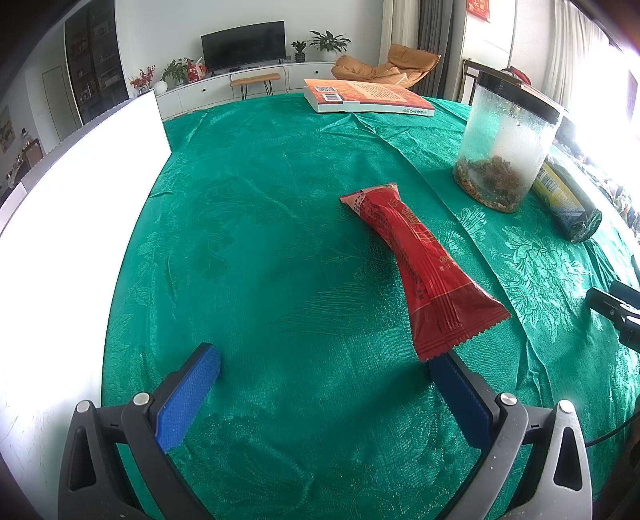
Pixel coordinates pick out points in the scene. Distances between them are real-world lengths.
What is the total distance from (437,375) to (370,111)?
376 mm

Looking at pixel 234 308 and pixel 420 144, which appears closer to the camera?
pixel 234 308

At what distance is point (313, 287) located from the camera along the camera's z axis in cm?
13.5

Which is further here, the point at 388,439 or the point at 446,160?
the point at 446,160

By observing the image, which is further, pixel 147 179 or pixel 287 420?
pixel 147 179

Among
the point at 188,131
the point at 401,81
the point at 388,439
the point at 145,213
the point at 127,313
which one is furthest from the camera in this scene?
the point at 401,81

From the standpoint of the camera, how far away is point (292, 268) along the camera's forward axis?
142 mm

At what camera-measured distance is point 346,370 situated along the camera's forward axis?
10.8 cm

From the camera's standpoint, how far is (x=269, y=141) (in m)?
0.250

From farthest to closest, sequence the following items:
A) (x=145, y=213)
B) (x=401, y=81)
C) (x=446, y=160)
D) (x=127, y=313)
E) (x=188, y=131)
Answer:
(x=401, y=81)
(x=188, y=131)
(x=446, y=160)
(x=145, y=213)
(x=127, y=313)

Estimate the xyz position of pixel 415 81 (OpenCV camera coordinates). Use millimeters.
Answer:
(731, -1556, 1420)

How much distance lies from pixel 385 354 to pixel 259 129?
12.13 inches

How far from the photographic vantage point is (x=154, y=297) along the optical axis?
0.129 m

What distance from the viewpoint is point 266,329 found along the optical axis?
12.0cm

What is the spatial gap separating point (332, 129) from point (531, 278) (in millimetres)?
269

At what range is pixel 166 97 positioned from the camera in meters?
1.677

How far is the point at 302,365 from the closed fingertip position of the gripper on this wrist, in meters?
0.024

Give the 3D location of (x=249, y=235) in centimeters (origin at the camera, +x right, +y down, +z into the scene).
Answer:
(-4.9, -2.7, 15.8)

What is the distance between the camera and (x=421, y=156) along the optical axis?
0.232 metres

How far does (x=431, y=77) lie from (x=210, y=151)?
2.632 metres

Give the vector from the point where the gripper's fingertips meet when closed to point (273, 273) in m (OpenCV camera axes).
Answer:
(-0.029, -0.036, 0.010)

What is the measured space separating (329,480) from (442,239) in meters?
0.159

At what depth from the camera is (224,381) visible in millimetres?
103

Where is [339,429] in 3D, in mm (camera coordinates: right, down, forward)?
(7, 66, 92)

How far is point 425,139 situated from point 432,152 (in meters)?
0.041

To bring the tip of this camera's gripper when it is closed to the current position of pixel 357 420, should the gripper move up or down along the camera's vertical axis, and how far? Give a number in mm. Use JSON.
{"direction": "down", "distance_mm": 28}

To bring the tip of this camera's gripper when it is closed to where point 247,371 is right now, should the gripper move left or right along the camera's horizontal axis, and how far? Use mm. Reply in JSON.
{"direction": "left", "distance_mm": 36}
